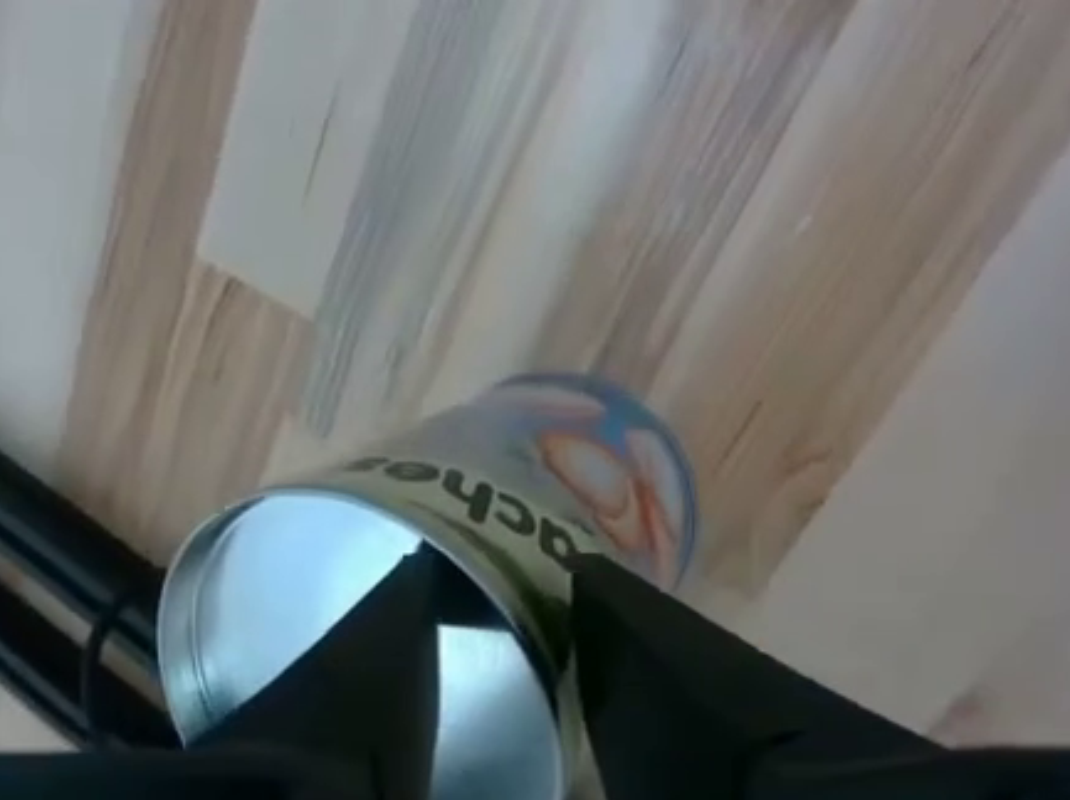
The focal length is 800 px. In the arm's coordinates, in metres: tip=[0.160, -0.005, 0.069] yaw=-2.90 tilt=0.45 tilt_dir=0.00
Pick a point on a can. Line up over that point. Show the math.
Can: pixel (539, 477)
Spot straight below the gripper: (504, 592)
Offset right in the image ≈ -0.004 m
Offset up in the image ≈ 0.008 m
Image right, in the arm's axes = (cos(yaw), sin(yaw)) = (cos(-2.90), sin(-2.90)) = (-0.971, -0.239)
Image up, in the arm's axes = (-sin(yaw), cos(yaw)) = (0.239, -0.971)
Move = offset right × image right + offset up × image up = -0.004 × (-0.971, -0.239) + 0.008 × (0.239, -0.971) = (0.006, -0.007) m
Goal = tip + move = (0.160, -0.005) + (0.006, -0.007) = (0.166, -0.012) m
Length of the move = √(0.006² + (-0.007)²) = 0.009 m
Lined up already (within 0.02 m)? 0.009 < 0.02, so yes
